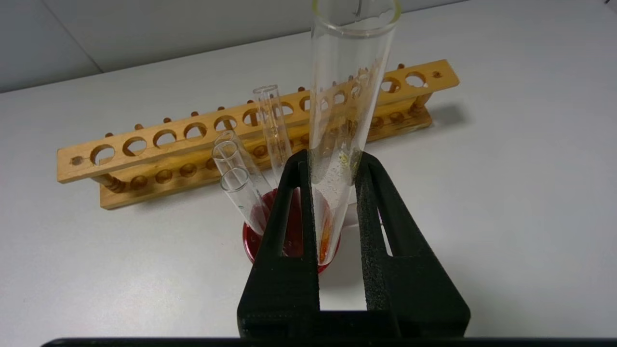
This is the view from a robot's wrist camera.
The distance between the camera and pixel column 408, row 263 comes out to 7.9 cm.
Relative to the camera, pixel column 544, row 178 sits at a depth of 38.0 cm.
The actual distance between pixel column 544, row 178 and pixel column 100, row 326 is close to 52.8 cm.
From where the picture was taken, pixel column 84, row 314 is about 31.4 cm away.
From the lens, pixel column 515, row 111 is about 42.6 cm away.
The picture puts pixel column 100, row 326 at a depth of 30.9 cm.
